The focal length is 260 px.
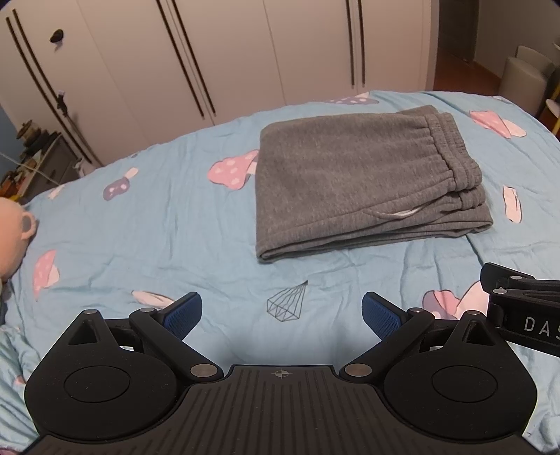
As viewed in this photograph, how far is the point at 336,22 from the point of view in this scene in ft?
3.096

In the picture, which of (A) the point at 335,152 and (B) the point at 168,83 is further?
(B) the point at 168,83

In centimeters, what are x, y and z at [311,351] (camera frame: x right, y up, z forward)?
(3.0, -12.5, 25.6)

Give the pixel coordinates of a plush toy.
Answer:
(14, 231)

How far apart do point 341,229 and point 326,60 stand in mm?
1222

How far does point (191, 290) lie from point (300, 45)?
4.029 ft

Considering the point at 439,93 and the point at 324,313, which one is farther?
the point at 439,93

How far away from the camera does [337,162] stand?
34.1cm

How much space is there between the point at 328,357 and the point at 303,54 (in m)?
1.305

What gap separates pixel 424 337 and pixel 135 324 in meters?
0.100

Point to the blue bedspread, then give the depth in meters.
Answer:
[158, 224], 0.400 meters

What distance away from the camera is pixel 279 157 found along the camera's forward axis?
36.0cm

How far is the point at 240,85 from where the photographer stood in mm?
1176

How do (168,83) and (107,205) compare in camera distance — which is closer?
(107,205)

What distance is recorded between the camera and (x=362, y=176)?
30.9cm

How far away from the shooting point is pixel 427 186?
27.1 cm

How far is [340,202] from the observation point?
0.942ft

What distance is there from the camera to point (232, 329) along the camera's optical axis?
289 millimetres

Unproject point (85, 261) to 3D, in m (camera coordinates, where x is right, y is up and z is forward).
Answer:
(-0.363, -0.054, 0.383)
